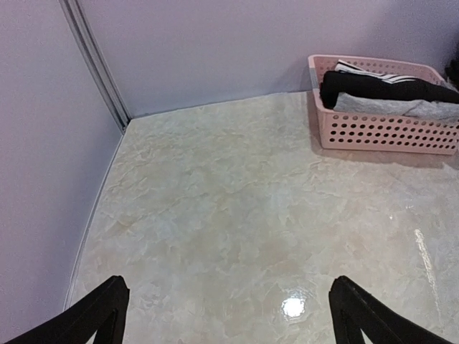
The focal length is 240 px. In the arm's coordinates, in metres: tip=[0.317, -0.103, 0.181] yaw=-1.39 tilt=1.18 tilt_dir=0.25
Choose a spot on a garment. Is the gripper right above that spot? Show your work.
Garment: at (348, 107)
Going straight down, the gripper lands at: (253, 329)
Offset right in the image ~ 0.151 m
Offset up in the image ~ 0.240 m
Image right, in the arm's axes = (cos(yaw), sin(yaw)) = (cos(-1.39), sin(-1.39)) = (0.180, -0.984)
Image up, in the arm's axes = (-sin(yaw), cos(yaw)) = (0.984, 0.180)
Move = offset right * image right + offset up * image up = 0.151 * (0.180, -0.984) + 0.240 * (0.984, 0.180) = (0.263, -0.105) m
Goal = tip + move = (0.317, -0.103) + (0.263, -0.105) = (0.580, -0.208) m
Distance to move = sqrt(0.263**2 + (-0.105)**2) = 0.283 m
Lined up (within 0.02 m)? 0.283 >= 0.02, so no
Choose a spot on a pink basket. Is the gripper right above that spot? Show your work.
Pink basket: at (362, 132)
Going straight down, the gripper lands at: (253, 329)
Offset right in the image ~ 0.186 m
Offset up in the image ~ 0.244 m
Image right, in the arm's axes = (cos(yaw), sin(yaw)) = (cos(-1.39), sin(-1.39)) = (0.180, -0.984)
Image up, in the arm's axes = (-sin(yaw), cos(yaw)) = (0.984, 0.180)
Move = offset right * image right + offset up * image up = 0.186 * (0.180, -0.984) + 0.244 * (0.984, 0.180) = (0.274, -0.139) m
Goal = tip + move = (0.317, -0.103) + (0.274, -0.139) = (0.591, -0.242) m
Distance to move = sqrt(0.274**2 + (-0.139)**2) = 0.307 m
Lined up (within 0.02 m)? 0.307 >= 0.02, so no
